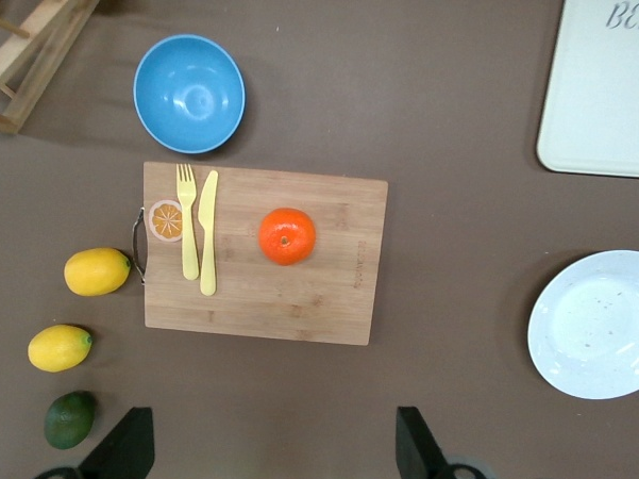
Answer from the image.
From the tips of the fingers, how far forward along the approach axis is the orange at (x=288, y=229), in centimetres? 35.6
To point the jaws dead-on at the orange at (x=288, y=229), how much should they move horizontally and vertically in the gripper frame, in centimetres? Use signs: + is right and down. -0.7, -6.9
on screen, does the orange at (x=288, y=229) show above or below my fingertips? above
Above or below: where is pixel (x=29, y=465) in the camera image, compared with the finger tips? below
